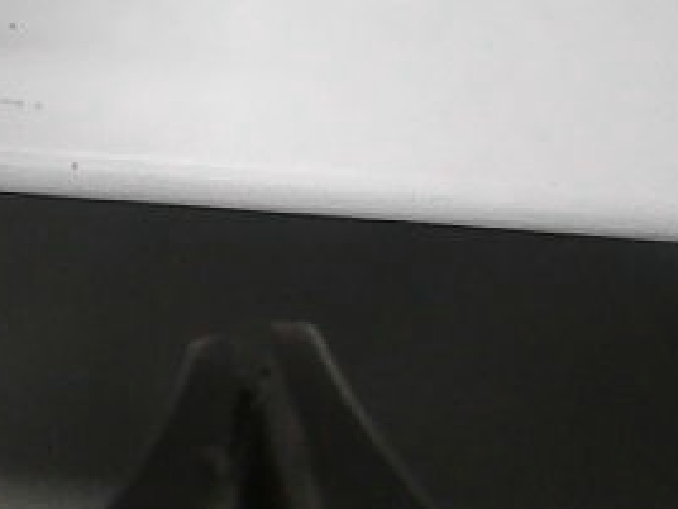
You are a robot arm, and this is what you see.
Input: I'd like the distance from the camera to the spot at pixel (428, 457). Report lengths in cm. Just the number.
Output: 111.9
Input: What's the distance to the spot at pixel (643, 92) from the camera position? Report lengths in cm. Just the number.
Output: 39.1
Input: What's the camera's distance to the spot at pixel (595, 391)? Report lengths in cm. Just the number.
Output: 113.5
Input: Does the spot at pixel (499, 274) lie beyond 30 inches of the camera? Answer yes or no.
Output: Yes
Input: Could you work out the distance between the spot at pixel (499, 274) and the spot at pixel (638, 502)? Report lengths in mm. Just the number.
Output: 219
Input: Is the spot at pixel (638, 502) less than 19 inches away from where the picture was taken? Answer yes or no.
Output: No
